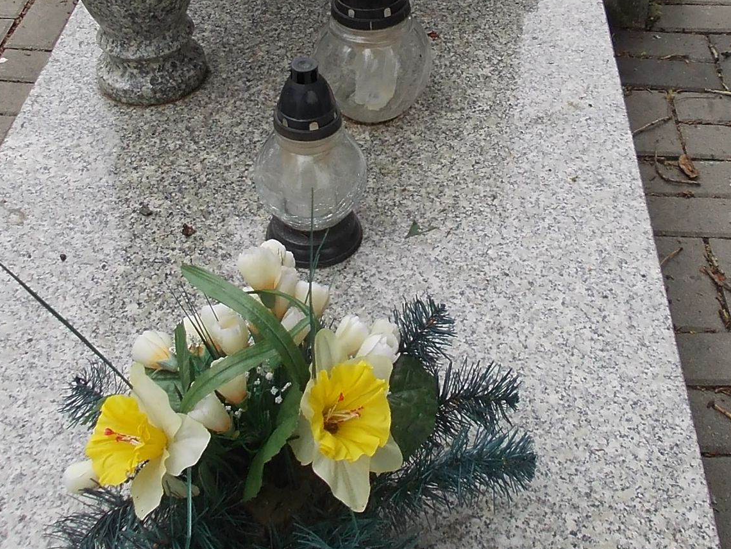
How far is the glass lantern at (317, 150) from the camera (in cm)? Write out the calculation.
Endpoints: (309, 57), (309, 269)
True size ≈ 25.7 cm
Size in the image = 269 − 57 = 212 px
Focal length ≈ 1070 px
Distance = focal length × true size / size in the image = 1070 × 25.7 / 212 = 129.7 cm
